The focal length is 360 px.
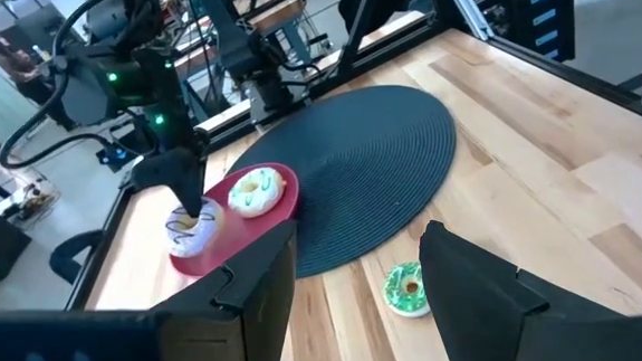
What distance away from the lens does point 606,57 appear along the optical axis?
5.201ft

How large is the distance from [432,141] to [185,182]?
1.025 ft

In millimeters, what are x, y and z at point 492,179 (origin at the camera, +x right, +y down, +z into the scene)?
(181, -1, 375)

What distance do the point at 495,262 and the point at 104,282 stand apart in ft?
2.082

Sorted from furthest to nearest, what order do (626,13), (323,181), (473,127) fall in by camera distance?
(626,13) > (323,181) > (473,127)

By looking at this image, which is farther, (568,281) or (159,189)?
(159,189)

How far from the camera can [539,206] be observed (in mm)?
327

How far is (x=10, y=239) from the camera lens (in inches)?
134.95

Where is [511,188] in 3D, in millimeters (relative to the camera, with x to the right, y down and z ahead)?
(192, 8, 356)

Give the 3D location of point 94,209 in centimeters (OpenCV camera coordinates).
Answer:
(-210.6, 27.0, 339.8)

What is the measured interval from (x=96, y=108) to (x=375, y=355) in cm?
34.4

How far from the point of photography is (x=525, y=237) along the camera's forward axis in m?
0.313

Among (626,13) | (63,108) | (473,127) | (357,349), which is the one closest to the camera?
(357,349)

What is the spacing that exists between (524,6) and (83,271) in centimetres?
90.6

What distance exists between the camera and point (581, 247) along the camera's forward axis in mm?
285

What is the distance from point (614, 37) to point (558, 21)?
1417mm

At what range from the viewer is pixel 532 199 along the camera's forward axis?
337mm

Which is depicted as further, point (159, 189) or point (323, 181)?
point (159, 189)

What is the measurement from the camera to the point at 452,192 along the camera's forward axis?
1.273 ft

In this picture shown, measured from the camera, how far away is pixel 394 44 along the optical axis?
698 millimetres

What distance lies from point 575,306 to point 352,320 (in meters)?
0.294

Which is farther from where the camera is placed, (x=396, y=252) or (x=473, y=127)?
(x=473, y=127)

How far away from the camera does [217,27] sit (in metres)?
0.605
